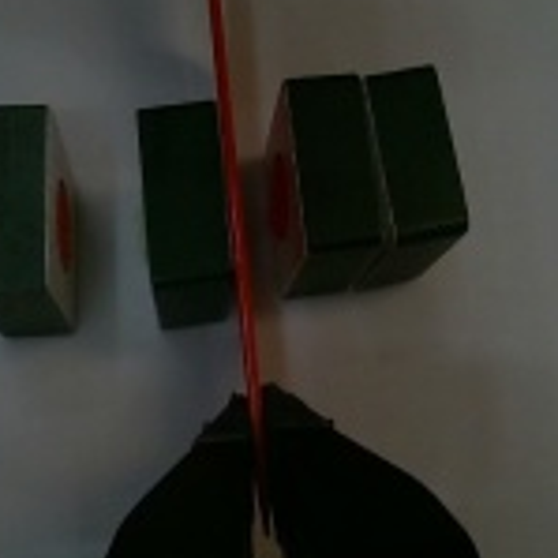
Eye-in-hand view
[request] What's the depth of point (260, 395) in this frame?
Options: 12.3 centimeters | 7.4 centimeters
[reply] 12.3 centimeters
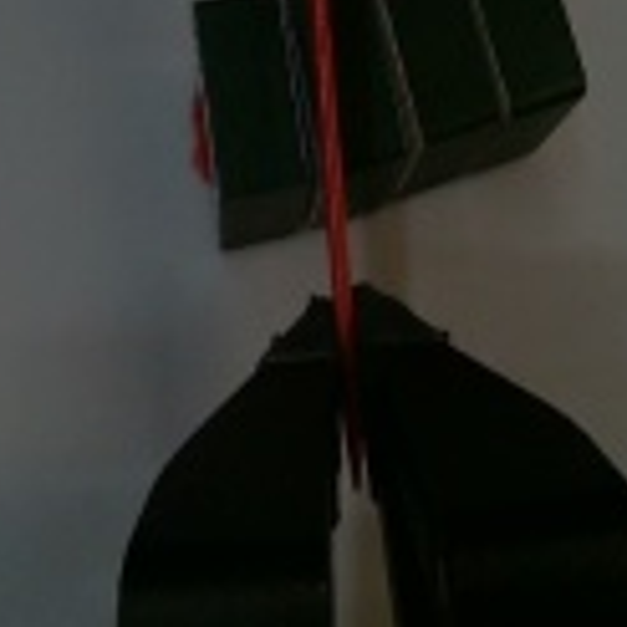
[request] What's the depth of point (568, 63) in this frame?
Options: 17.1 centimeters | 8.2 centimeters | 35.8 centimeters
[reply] 17.1 centimeters
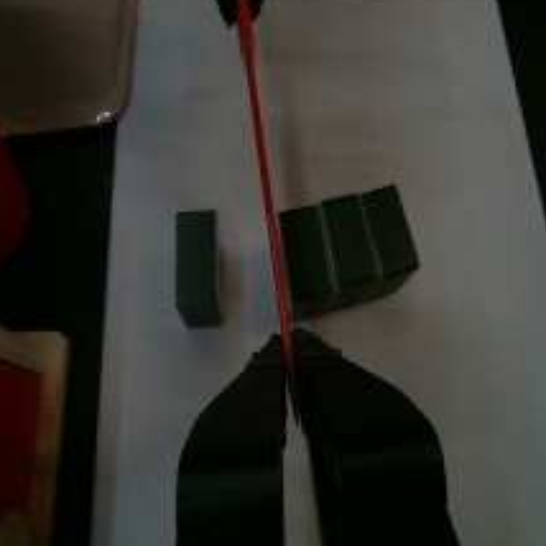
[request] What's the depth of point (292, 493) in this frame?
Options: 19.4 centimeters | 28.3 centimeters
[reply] 19.4 centimeters
